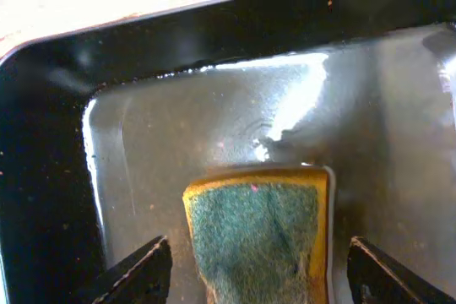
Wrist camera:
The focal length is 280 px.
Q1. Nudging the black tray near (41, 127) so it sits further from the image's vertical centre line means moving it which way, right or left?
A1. Left.

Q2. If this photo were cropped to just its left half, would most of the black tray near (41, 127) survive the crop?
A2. Yes.

